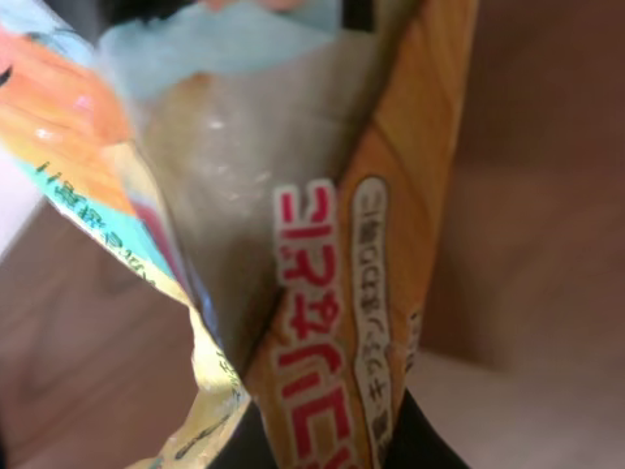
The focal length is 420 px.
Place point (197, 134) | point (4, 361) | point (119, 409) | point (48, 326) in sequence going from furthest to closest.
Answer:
point (4, 361), point (48, 326), point (119, 409), point (197, 134)

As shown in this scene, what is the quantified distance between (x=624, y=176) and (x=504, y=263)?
54 millimetres

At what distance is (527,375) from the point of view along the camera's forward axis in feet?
0.563

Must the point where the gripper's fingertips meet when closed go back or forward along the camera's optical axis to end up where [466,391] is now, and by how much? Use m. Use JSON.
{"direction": "forward", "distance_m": 0.088}

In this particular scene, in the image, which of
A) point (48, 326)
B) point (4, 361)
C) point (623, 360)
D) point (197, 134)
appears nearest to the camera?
point (197, 134)

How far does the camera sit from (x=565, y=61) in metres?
0.163

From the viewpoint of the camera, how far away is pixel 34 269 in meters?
0.333

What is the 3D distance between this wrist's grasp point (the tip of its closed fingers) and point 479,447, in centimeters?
12.5

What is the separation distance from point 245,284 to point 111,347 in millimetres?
270

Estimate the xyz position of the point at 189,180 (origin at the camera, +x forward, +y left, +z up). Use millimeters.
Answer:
(64, 19, 8)

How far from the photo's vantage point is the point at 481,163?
0.179 meters

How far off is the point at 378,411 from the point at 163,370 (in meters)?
0.237

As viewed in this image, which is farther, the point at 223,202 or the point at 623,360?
the point at 623,360

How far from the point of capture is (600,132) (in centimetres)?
15.8

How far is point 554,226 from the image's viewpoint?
16.6 cm

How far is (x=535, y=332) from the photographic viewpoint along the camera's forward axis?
17.0 centimetres

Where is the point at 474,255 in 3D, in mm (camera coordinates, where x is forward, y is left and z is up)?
(180, -70, -9)

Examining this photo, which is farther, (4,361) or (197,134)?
(4,361)

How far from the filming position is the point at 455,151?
18.4cm

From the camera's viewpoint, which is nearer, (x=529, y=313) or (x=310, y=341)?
(x=310, y=341)

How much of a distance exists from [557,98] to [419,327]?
0.111m

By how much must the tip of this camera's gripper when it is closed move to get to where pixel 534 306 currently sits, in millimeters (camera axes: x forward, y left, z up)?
(75, -89, 5)

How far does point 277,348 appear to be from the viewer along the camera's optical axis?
65 millimetres

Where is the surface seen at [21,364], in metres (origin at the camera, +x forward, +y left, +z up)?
(0.343, 0.235, -0.105)

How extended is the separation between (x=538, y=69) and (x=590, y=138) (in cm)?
3.5

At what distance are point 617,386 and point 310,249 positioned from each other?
15.9 centimetres

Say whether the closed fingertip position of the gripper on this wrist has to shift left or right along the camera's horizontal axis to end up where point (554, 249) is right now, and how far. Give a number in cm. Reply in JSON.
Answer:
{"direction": "right", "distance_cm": 9.5}
